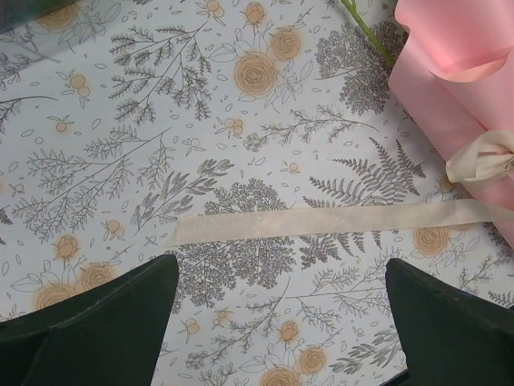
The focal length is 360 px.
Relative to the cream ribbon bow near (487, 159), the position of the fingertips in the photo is lower.
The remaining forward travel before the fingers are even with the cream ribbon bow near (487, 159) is 14.4 centimeters.
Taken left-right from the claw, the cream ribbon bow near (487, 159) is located 16.8 centimeters to the right.
